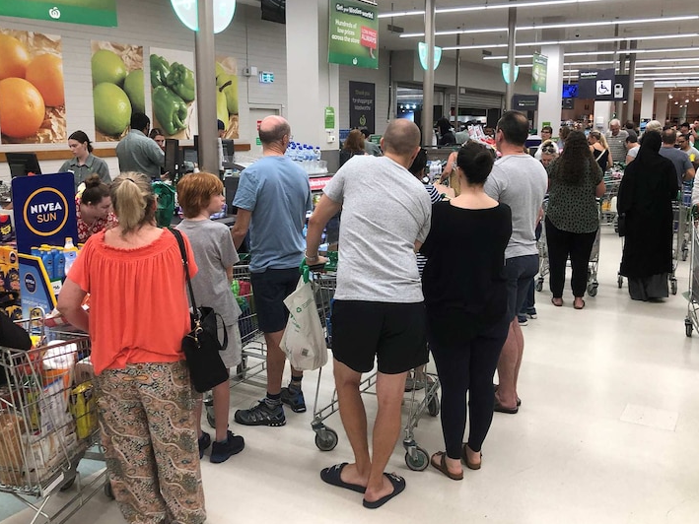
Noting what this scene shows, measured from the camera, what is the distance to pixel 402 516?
2823 mm

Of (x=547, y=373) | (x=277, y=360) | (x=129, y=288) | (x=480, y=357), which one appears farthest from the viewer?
(x=547, y=373)

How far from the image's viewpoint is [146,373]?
2.47 metres

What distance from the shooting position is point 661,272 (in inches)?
242

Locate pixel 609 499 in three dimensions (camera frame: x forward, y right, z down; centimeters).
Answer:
(293, 120, 110)

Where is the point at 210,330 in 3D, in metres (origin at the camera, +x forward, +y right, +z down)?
(2.66, -0.57, 0.28)

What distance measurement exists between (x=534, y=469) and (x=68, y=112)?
10.1 metres

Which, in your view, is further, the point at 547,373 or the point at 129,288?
the point at 547,373

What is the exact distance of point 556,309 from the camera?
20.1 ft

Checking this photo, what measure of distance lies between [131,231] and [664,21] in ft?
57.2

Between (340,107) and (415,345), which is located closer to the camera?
(415,345)

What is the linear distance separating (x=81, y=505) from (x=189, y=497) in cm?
53

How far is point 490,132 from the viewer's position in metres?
13.0

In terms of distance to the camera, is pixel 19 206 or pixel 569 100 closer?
pixel 19 206

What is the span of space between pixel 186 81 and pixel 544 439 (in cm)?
1152

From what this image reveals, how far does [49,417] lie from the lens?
2500 millimetres

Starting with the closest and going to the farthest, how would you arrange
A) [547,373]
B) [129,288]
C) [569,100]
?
[129,288], [547,373], [569,100]

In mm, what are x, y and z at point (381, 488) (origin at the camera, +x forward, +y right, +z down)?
(2927, 145, 1030)

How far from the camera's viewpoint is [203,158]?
18.2ft

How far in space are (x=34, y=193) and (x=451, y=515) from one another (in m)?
2.42

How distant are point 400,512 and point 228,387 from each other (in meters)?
1.07

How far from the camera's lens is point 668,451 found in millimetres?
3376

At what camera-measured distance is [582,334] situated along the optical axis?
5.38 metres
